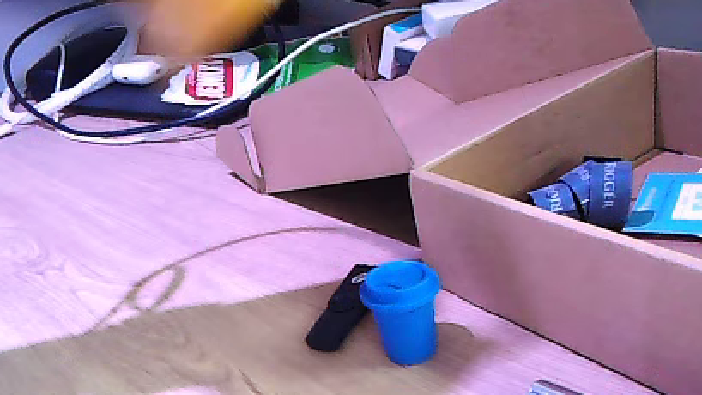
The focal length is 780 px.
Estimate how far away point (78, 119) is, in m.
0.84
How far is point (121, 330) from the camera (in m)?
0.46
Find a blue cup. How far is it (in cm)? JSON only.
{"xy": [400, 291], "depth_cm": 35.5}
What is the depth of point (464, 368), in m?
0.37
